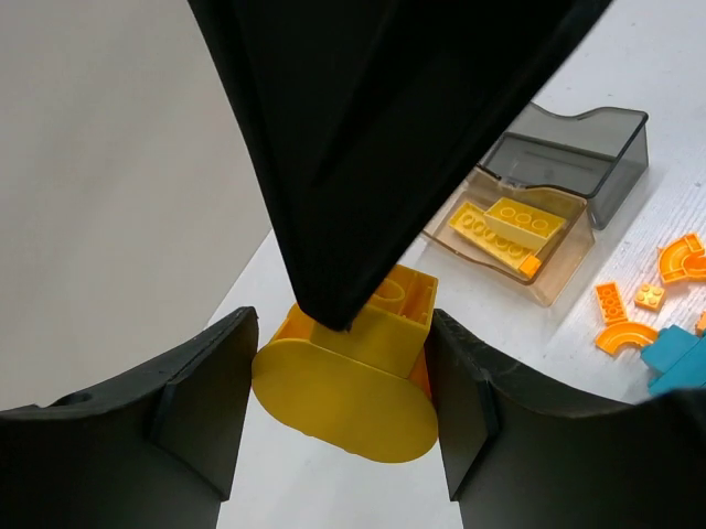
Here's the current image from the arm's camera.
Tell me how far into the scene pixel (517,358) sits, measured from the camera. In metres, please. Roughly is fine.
0.37 m
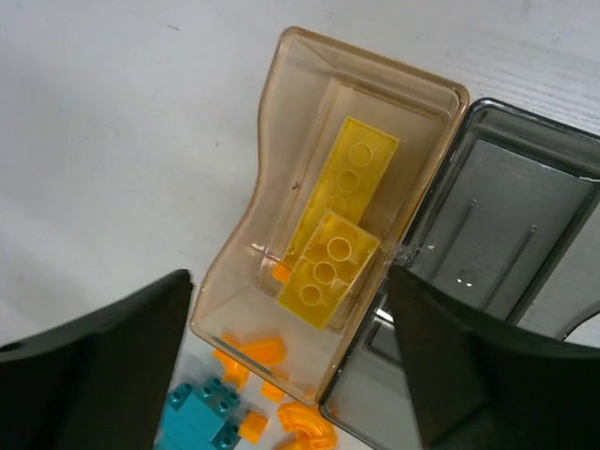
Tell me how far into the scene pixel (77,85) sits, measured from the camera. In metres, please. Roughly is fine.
0.28 m
